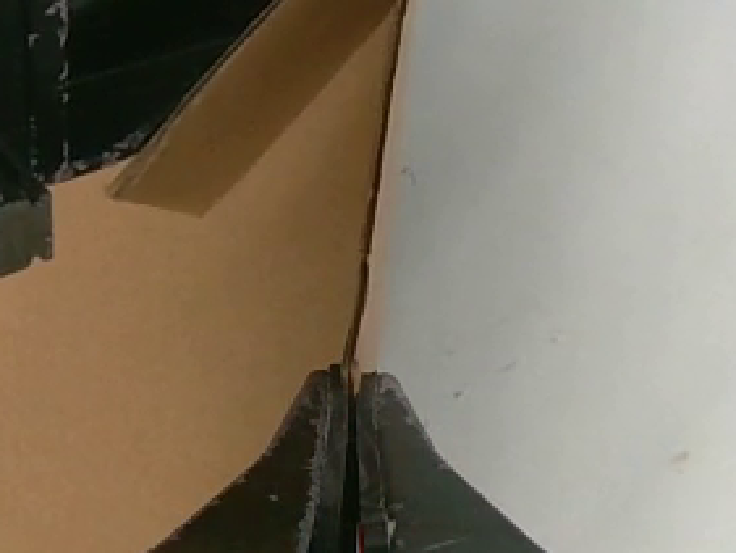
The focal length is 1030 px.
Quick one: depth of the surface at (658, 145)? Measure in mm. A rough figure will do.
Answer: The camera is 280 millimetres from the surface at (658, 145).
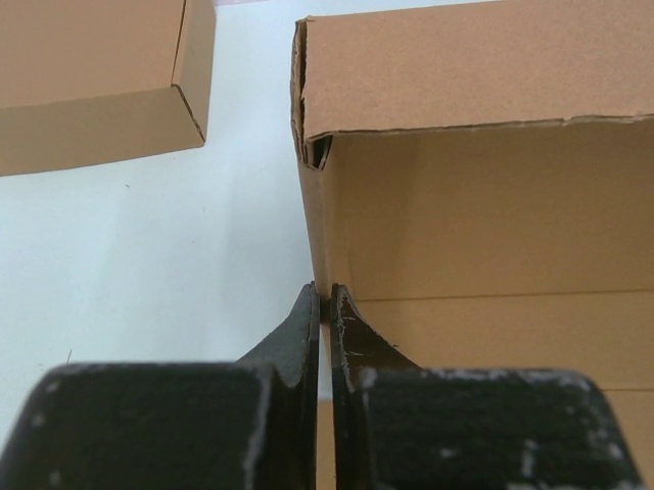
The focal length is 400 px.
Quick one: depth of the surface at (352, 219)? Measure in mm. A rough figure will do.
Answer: The camera is 198 millimetres from the surface at (352, 219).
